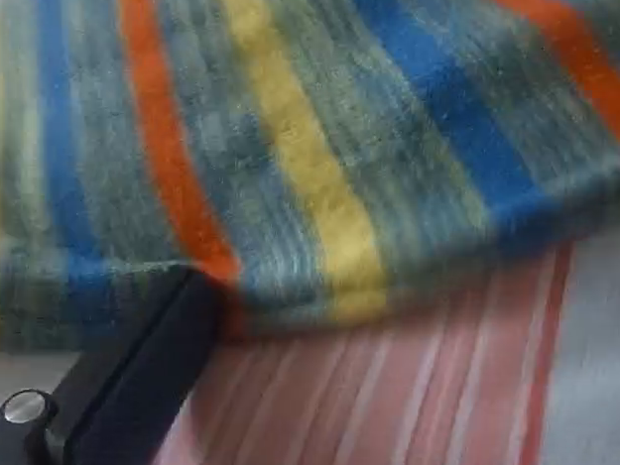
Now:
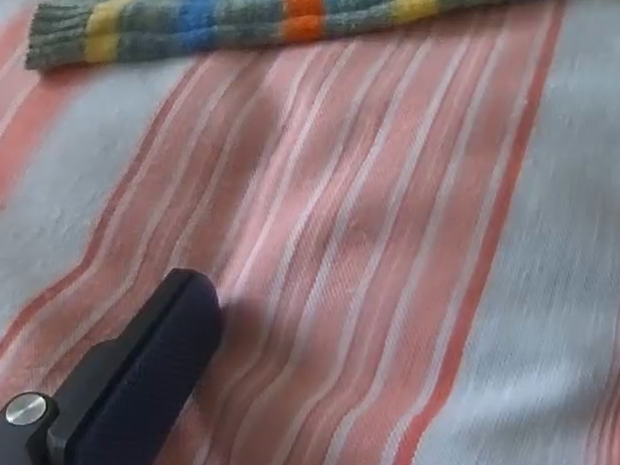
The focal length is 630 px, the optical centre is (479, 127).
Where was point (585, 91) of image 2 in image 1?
[617, 409]
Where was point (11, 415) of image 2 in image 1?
on the gripper
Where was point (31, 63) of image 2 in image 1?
out of view
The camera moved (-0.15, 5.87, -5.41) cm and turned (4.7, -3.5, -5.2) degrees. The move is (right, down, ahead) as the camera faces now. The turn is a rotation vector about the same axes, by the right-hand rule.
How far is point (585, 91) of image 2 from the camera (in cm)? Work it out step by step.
In image 1: (617, 409)
Lens distortion: too large to triangulate
Depth by eye ~ 13.5 cm
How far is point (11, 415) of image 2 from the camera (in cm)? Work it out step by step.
In image 1: it moves with the camera, so can't triangulate
Depth by eye ~ 5.8 cm
